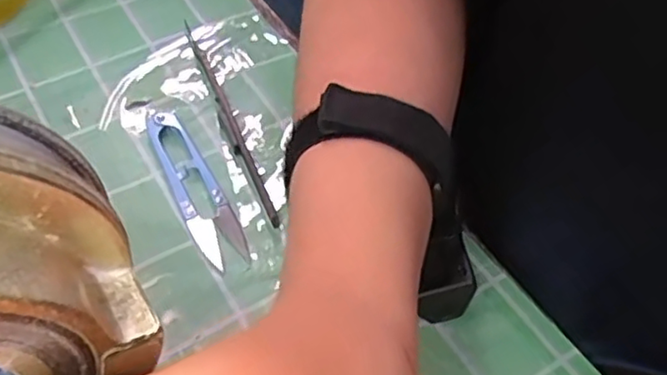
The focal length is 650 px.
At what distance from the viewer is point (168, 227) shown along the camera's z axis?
0.332 metres

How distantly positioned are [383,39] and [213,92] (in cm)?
14.7

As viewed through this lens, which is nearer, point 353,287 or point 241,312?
point 353,287

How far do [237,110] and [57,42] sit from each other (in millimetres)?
126

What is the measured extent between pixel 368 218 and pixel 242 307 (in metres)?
0.121

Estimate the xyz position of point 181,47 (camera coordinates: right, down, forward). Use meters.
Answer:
(-0.094, -0.086, 0.401)

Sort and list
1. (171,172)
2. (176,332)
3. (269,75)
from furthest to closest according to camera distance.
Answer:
(269,75), (171,172), (176,332)

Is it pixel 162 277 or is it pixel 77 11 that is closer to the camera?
pixel 162 277

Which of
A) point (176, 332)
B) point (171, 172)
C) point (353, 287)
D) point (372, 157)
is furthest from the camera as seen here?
point (171, 172)

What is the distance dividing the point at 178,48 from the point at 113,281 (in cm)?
26.6

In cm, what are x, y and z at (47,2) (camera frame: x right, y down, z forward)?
(-18.4, -11.9, 41.9)

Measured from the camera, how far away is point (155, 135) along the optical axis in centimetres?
36.0

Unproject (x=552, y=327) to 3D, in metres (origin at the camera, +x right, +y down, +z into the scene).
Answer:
(0.105, 0.067, 0.311)

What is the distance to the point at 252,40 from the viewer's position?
0.422 metres

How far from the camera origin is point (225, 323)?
0.997ft

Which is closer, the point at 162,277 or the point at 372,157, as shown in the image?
the point at 372,157

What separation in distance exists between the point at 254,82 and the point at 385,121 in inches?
6.80

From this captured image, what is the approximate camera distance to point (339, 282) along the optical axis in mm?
189

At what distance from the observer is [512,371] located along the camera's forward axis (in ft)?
0.976

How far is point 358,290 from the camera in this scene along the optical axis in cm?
18.5

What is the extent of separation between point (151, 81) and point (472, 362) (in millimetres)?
240

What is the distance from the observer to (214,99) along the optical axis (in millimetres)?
379

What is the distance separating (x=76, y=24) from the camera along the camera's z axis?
0.415m
